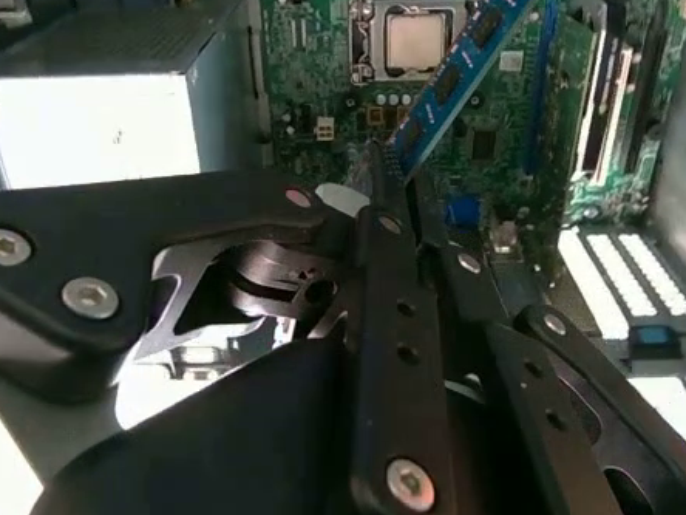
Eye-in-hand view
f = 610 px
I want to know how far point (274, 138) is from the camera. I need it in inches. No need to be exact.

approximately 15 in

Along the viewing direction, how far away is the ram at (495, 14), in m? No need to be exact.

approximately 0.15 m

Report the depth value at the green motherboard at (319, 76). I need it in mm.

approximately 358 mm

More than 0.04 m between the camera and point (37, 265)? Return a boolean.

true

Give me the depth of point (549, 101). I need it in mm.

approximately 335 mm

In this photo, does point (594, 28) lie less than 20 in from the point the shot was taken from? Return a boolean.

true

